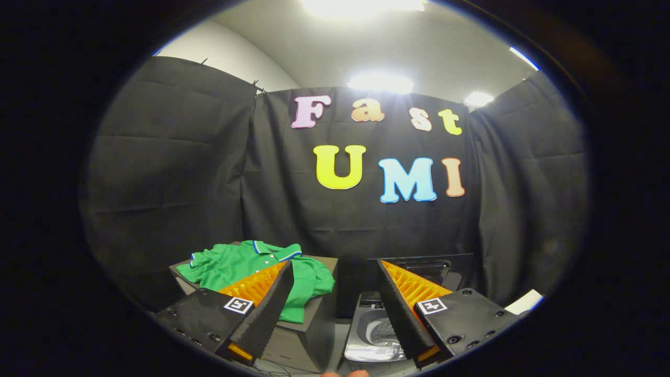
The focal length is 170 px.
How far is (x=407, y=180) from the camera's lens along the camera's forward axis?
0.982 meters

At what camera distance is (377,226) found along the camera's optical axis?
0.972 metres

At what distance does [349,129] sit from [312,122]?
256 mm

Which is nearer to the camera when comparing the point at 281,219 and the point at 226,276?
the point at 226,276

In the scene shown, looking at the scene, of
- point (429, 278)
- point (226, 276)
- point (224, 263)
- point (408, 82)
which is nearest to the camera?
point (226, 276)

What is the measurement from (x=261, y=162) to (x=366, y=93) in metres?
0.946

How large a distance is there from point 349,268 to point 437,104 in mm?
1542

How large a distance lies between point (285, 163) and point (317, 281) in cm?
87.5

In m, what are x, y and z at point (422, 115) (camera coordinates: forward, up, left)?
(1.030, 0.673, -0.607)

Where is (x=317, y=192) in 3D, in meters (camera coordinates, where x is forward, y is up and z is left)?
(1.005, 0.018, 0.128)

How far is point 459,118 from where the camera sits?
1.020 m

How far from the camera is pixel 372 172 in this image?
3.321ft

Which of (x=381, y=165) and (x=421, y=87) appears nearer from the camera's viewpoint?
(x=381, y=165)

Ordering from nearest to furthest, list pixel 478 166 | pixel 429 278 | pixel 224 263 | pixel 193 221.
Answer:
pixel 224 263, pixel 429 278, pixel 193 221, pixel 478 166

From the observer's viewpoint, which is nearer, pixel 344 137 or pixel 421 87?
pixel 344 137

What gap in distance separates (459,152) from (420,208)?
1.928 ft

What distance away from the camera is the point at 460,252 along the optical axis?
929 millimetres

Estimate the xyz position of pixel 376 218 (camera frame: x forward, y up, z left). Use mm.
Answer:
(978, -150, -216)

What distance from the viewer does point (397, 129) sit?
1020mm

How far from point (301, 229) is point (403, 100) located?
50.45 inches

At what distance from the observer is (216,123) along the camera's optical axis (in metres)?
0.735

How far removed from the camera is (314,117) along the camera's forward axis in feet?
3.412

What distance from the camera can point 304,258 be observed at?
1.180 ft
